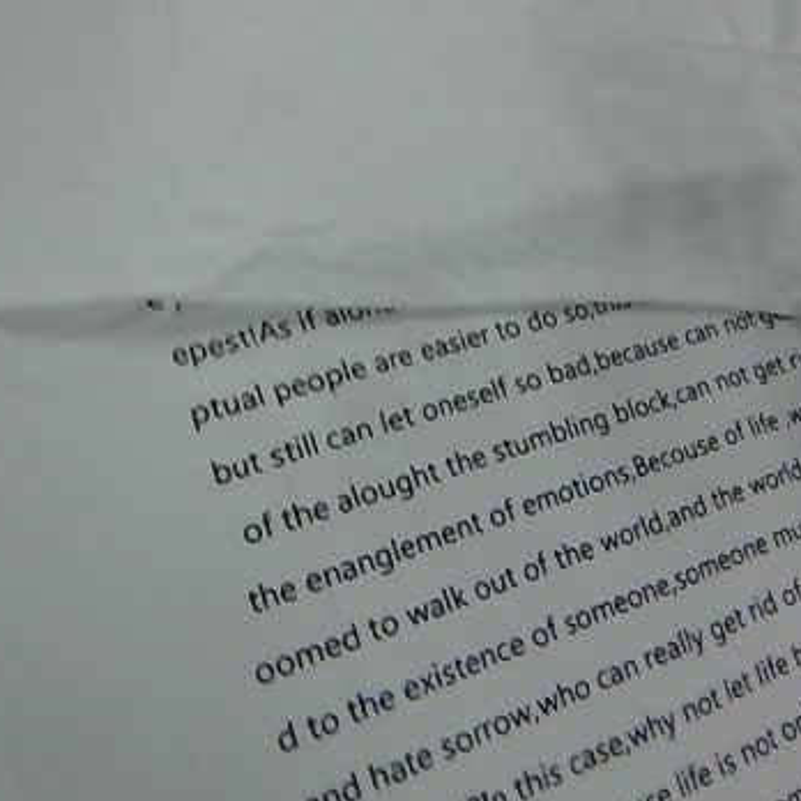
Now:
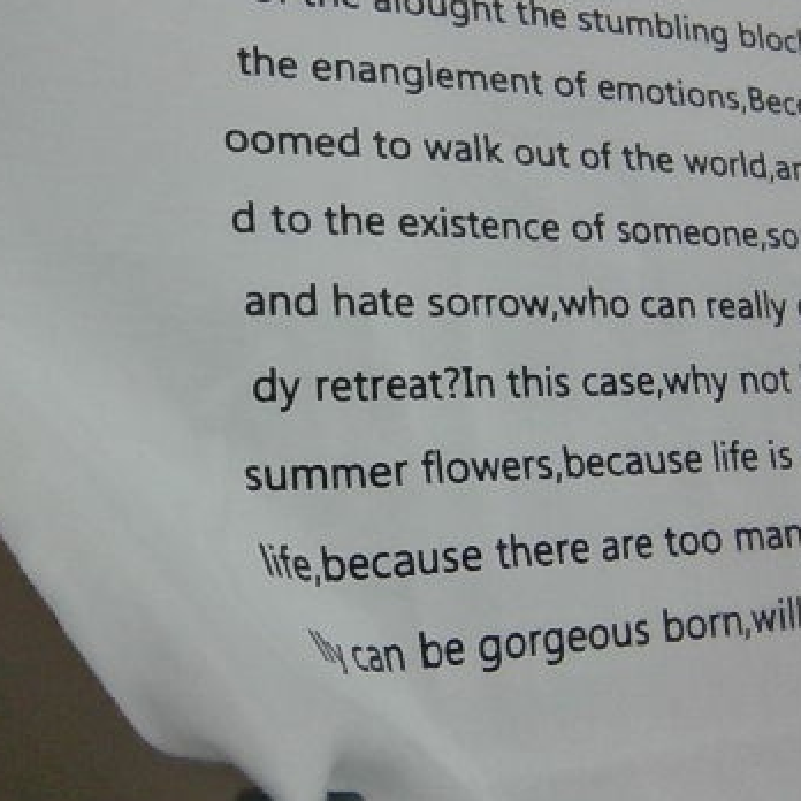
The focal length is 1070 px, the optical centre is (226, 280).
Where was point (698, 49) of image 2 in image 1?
[588, 440]
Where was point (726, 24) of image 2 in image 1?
[603, 409]
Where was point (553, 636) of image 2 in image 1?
out of view
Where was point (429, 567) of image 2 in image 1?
out of view
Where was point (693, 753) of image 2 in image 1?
out of view
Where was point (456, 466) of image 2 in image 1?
out of view
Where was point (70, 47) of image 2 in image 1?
[122, 646]
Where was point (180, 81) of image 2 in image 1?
[213, 640]
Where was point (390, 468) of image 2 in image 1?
out of view
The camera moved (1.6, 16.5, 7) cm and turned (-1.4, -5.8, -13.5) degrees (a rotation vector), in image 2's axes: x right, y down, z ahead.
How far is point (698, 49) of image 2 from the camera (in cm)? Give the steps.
In image 1: (588, 440)
Lens distortion: small
Corrected for the turn = (588, 440) rotated by (1.4, 5.8, 13.5) degrees = (664, 515)
Disparity in y = 515 - 49 = 466 px
Pixels from centre = 515 - 280 = 235 px
Depth = (focal length × move down - pixels from centre × move ahead) / disparity = (1070 × 16.5 - 235 × 7) / 466 = (17655 - 1645) / 466 = 16010 / 466 = 34.4 cm
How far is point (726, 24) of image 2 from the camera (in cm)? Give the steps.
In image 1: (603, 409)
Lens distortion: small
Corrected for the turn = (603, 409) rotated by (1.4, 5.8, 13.5) degrees = (687, 488)
Disparity in y = 488 - 24 = 464 px
Pixels from centre = 488 - 280 = 208 px
Depth = (focal length × move down - pixels from centre × move ahead) / disparity = (1070 × 16.5 - 208 × 7) / 464 = (17655 - 1456) / 464 = 16199 / 464 = 34.9 cm
